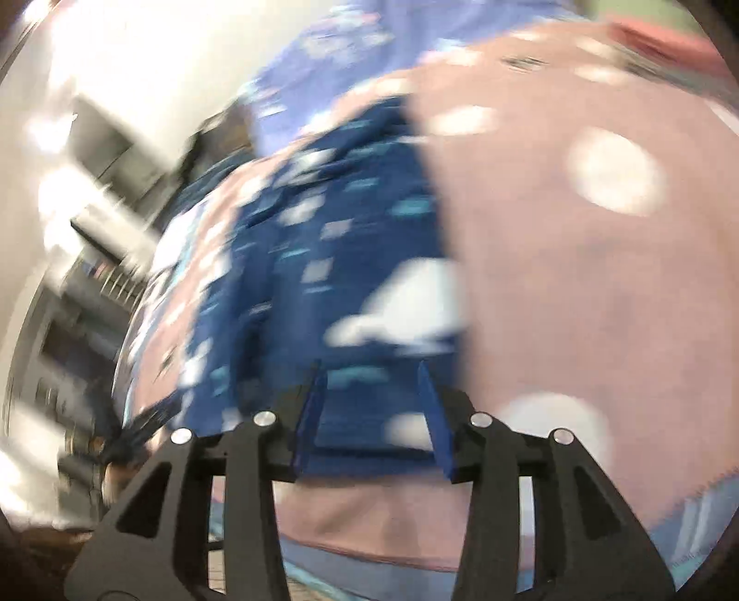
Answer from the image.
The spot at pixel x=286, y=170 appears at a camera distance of 17.9 inches.
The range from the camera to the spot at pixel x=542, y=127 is 7.5 inches.
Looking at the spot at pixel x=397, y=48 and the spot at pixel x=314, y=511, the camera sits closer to the spot at pixel x=314, y=511.
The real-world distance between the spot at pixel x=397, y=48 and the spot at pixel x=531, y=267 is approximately 42.9 inches.
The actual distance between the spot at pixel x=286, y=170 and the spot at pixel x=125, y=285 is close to 158.7 inches.
